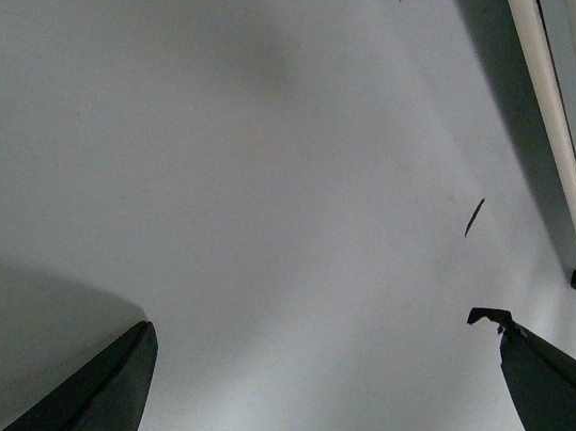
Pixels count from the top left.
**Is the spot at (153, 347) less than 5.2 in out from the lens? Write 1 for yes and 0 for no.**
1

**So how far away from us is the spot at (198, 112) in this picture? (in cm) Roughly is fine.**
10

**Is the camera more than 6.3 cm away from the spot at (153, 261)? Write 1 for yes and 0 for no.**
1

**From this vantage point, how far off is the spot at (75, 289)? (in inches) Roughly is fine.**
3

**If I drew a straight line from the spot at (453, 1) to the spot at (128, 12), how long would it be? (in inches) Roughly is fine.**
5

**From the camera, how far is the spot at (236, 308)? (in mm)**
113

